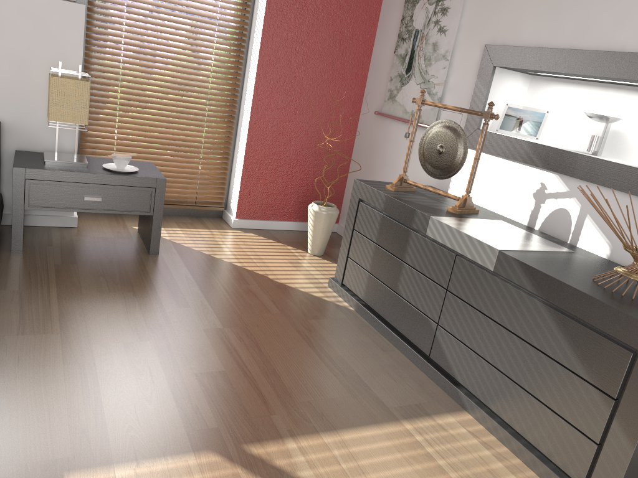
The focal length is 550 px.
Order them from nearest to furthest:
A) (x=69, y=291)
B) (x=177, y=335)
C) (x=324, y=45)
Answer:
1. (x=177, y=335)
2. (x=69, y=291)
3. (x=324, y=45)

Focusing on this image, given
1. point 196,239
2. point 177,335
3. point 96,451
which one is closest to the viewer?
point 96,451

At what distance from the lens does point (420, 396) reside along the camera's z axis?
6.85 feet

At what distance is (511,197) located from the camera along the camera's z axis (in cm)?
263

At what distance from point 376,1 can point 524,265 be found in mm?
2452

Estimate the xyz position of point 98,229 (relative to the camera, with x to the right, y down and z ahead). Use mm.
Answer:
(-1279, -56, 3209)

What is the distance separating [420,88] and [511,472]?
2.20 m

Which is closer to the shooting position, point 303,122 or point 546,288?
point 546,288

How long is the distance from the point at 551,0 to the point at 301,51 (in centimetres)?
157

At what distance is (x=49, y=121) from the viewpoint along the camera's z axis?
2.95 meters

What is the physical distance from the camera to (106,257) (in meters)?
2.82

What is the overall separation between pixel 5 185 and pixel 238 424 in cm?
207

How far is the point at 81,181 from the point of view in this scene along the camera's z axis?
2.70m

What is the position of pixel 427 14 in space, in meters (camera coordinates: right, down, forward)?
(0.63, -1.31, 3.21)

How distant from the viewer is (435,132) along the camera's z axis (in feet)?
8.46

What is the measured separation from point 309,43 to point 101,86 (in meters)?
1.30

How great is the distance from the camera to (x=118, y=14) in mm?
3175

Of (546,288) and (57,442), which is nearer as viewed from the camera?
(57,442)

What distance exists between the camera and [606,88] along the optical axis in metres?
2.48

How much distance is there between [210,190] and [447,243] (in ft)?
6.66

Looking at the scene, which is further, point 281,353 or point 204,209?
point 204,209

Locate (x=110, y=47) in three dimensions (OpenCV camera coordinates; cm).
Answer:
(-121, -111, 320)

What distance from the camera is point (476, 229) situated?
86.6 inches
